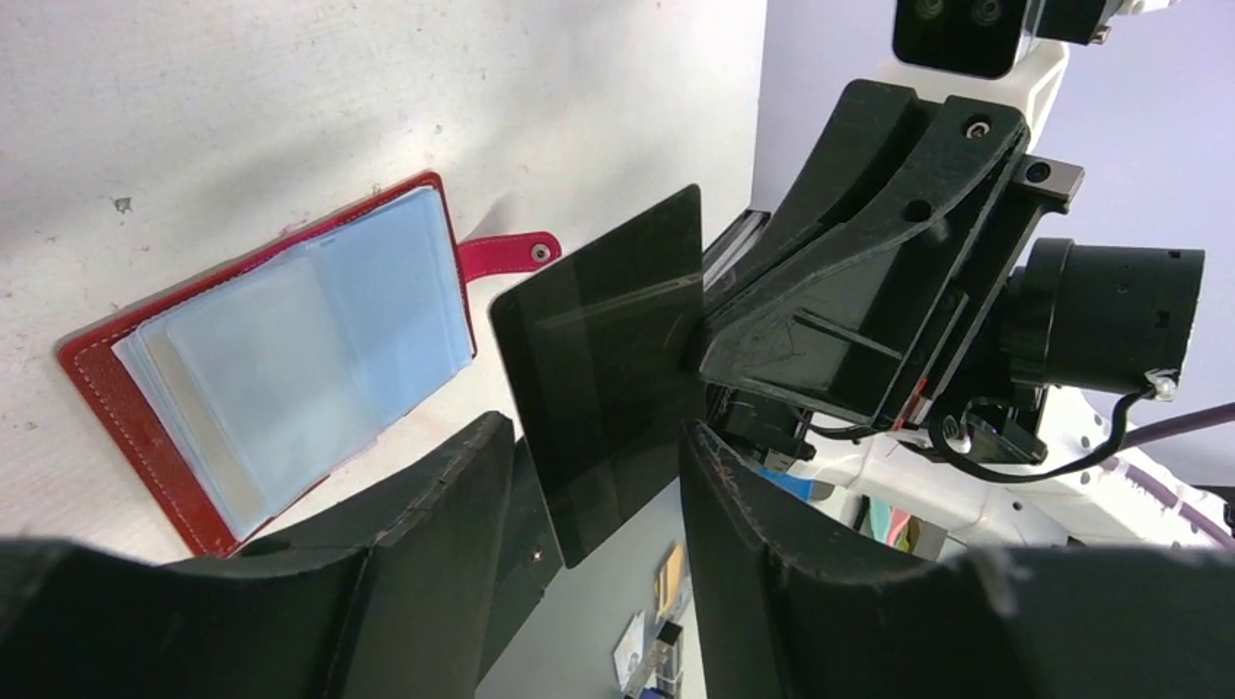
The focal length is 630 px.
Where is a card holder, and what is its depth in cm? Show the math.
Position in the image: (246, 379)
Endpoints: (129, 459), (452, 233)
Apparent size = sqrt((452 - 129)**2 + (459 - 233)**2) = 394 px
Physical size ~ 15.4 cm
Distance from the camera = focal length * physical size / apparent size = 630 * 15.4 / 394 = 24.6 cm
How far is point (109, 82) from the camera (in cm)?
17.5
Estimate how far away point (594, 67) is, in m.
0.376
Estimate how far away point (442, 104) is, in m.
0.281
